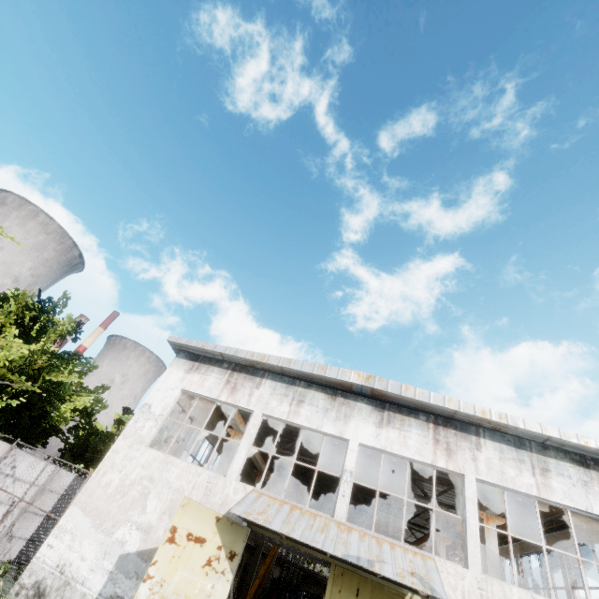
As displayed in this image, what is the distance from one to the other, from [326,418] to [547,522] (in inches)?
452

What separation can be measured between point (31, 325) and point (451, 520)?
2479 centimetres

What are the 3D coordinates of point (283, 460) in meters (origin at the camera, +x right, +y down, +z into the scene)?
(-1.34, 13.12, 24.48)

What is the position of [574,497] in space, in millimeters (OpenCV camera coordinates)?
(9079, 6542, 9898)

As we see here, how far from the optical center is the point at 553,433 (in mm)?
10711

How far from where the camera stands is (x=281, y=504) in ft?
33.0

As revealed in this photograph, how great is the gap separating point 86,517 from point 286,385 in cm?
845

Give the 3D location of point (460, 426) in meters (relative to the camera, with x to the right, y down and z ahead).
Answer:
(6.28, 4.97, 11.73)

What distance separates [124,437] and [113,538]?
11.3ft

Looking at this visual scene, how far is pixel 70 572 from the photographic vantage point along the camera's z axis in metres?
9.55

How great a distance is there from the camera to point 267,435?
21422 mm

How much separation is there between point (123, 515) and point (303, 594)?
5315cm

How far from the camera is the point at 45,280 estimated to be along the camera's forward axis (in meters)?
71.6

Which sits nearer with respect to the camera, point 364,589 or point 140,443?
point 364,589

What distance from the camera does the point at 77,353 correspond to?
13477 mm

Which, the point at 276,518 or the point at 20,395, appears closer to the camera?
the point at 276,518

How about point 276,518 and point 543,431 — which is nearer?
point 276,518

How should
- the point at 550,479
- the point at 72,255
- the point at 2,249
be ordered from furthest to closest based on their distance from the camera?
the point at 72,255 > the point at 2,249 > the point at 550,479

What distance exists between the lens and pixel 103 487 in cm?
1119

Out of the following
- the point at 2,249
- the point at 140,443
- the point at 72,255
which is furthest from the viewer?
the point at 72,255

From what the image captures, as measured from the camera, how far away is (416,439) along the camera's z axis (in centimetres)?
1152

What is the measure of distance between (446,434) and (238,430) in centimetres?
1040

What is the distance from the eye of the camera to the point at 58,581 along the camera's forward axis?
30.9 feet
